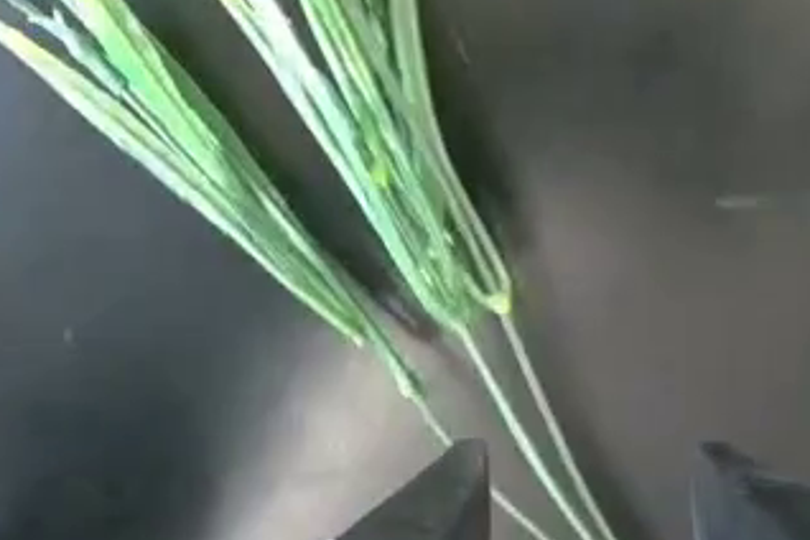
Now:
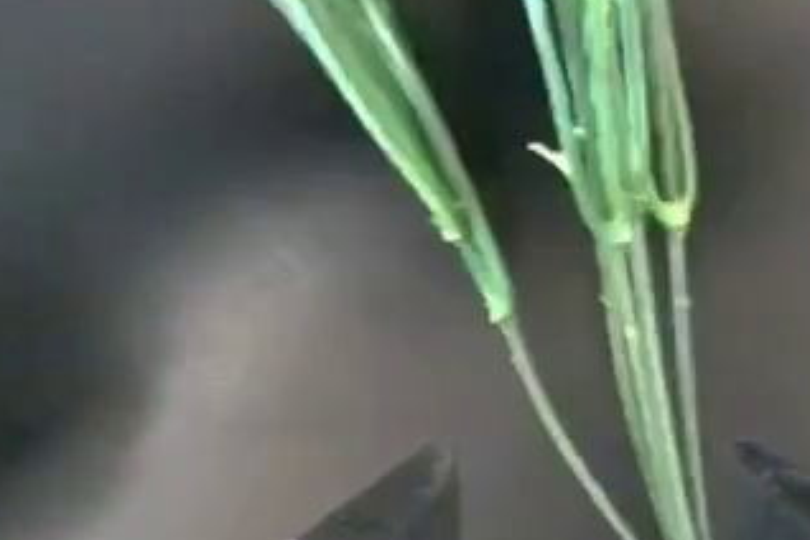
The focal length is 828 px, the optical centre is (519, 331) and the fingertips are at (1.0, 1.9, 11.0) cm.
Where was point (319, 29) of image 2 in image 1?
[236, 225]
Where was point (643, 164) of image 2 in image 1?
[456, 268]
